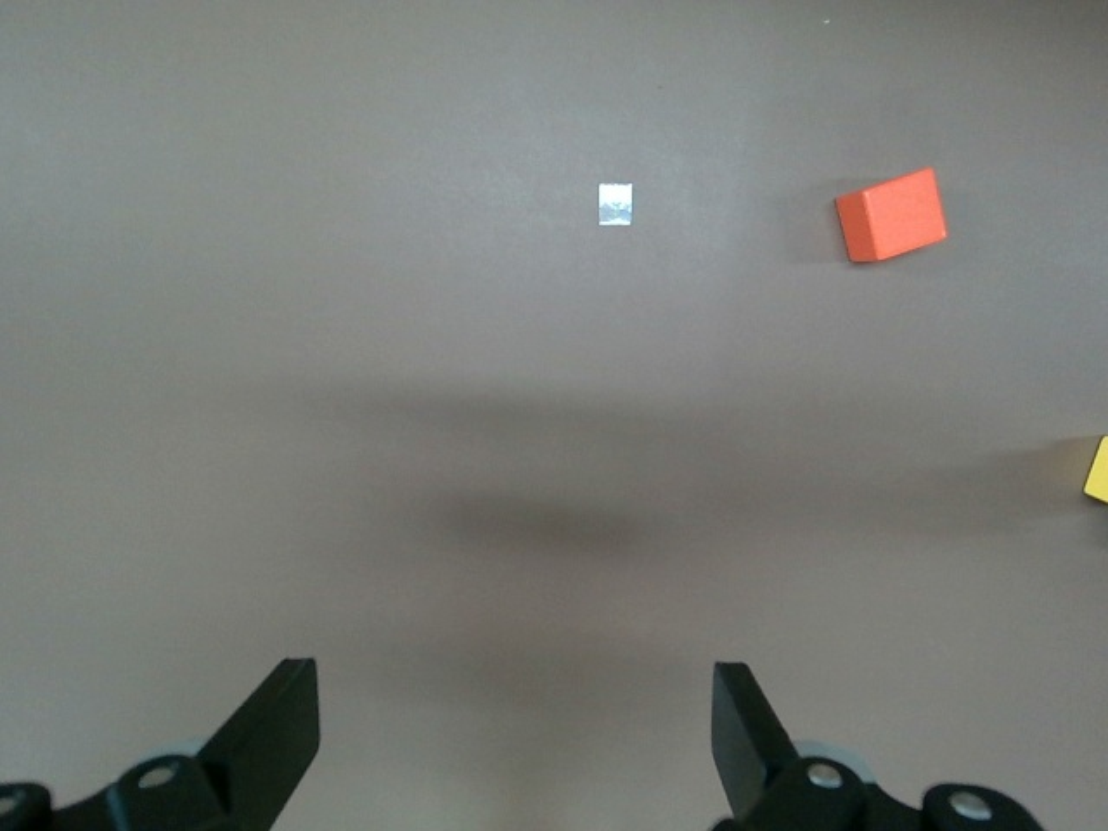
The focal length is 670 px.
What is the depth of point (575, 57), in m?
0.476
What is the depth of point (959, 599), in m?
0.563
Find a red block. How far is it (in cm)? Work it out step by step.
Position in the image: (894, 217)
Edge pixels: (881, 182), (903, 251)
Apparent span = √((903 - 881)² + (251 - 182)²) = 72 px
Actual span ≈ 4.9 cm
Distance = focal length · actual span / apparent span = 670 · 4.9 / 72 = 45.6 cm
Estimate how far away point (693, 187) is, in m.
0.494
